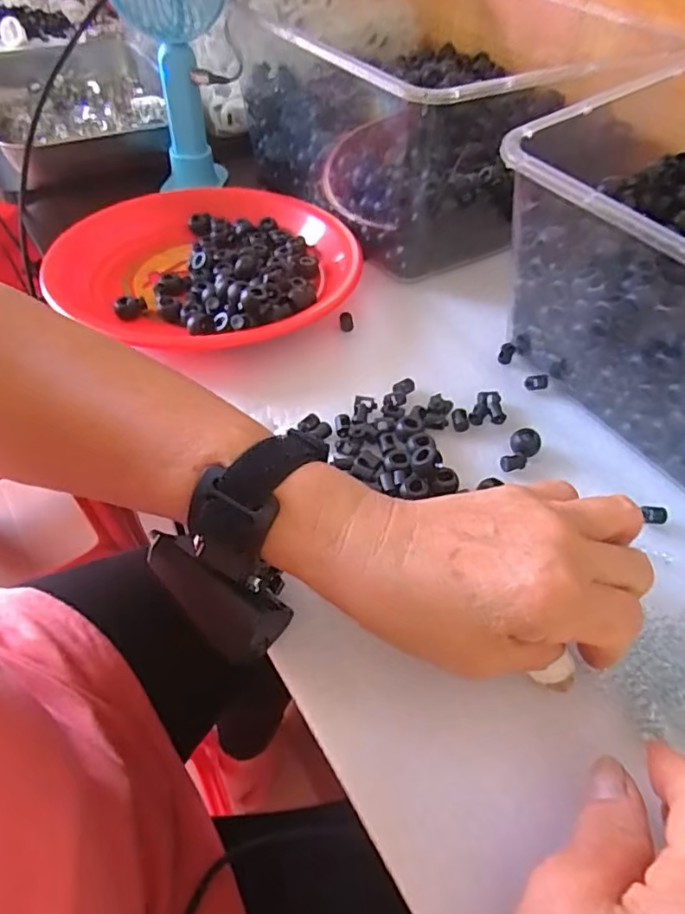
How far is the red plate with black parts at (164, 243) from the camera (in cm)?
43.9
